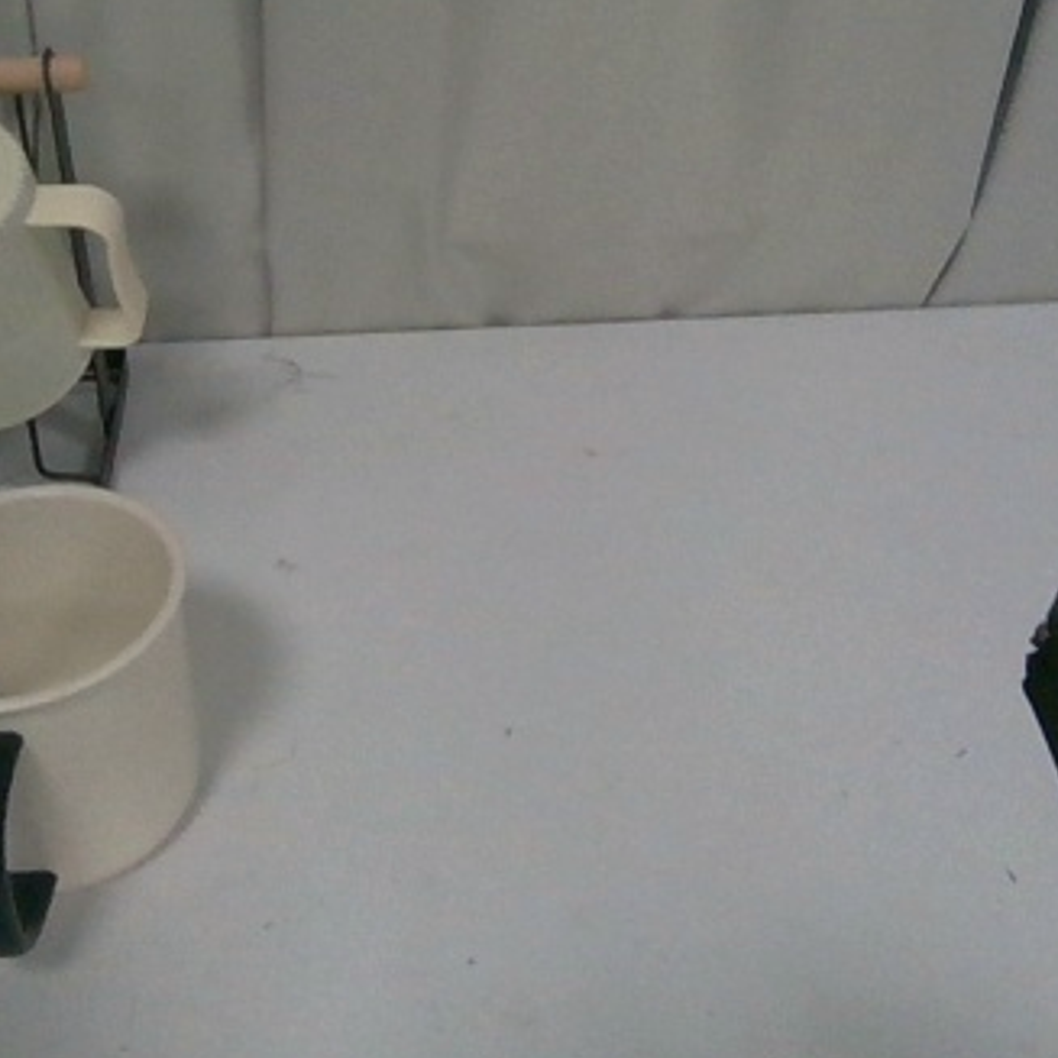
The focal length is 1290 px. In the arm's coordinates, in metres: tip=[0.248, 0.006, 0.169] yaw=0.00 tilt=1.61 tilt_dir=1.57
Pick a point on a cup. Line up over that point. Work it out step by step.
Cup: pixel (66, 571)
Going straight down, the gripper lands: below the image
Offset right in the image ≈ -0.107 m
Offset up in the image ≈ 0.260 m
Image right, in the arm's axes = (cos(yaw), sin(yaw)) = (cos(0.00), sin(0.00)) = (1.000, 0.000)
Image up, in the arm's axes = (-sin(yaw), cos(yaw)) = (0.000, 1.000)
Move = offset right × image right + offset up × image up = -0.107 × (1.000, 0.000) + 0.260 × (0.000, 1.000) = (-0.107, 0.260) m
Goal = tip + move = (0.248, 0.006) + (-0.107, 0.260) = (0.141, 0.266) m
Distance to move = √((-0.107)² + 0.260²) = 0.281 m
Lined up already (within 0.02 m)? 0.281 ≥ 0.02, so no
